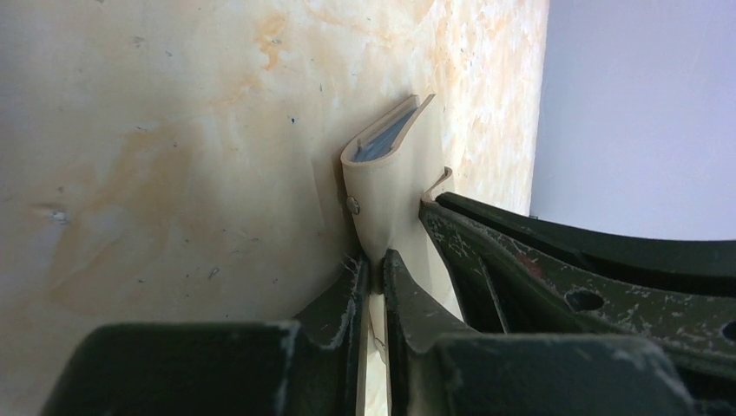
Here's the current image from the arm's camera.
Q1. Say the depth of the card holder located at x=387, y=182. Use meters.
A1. 0.124 meters

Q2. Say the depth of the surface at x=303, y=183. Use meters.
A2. 0.118 meters

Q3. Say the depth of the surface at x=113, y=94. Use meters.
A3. 0.069 meters

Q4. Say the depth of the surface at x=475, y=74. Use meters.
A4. 0.257 meters

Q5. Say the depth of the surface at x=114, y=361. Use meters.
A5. 0.031 meters

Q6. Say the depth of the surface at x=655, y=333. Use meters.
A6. 0.081 meters

